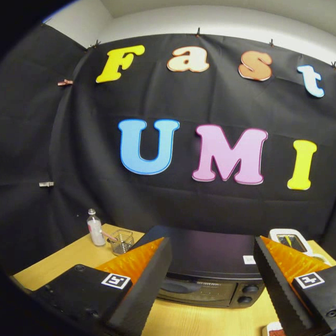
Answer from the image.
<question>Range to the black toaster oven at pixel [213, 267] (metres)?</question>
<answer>0.291 metres</answer>
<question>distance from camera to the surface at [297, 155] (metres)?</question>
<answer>0.687 metres</answer>
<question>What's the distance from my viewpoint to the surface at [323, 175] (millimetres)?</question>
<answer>657 millimetres</answer>
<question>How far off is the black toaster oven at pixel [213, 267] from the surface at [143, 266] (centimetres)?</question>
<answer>27.6 centimetres</answer>
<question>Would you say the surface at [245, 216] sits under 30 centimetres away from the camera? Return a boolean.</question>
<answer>false</answer>
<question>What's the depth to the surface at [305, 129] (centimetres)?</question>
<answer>67.4 centimetres</answer>
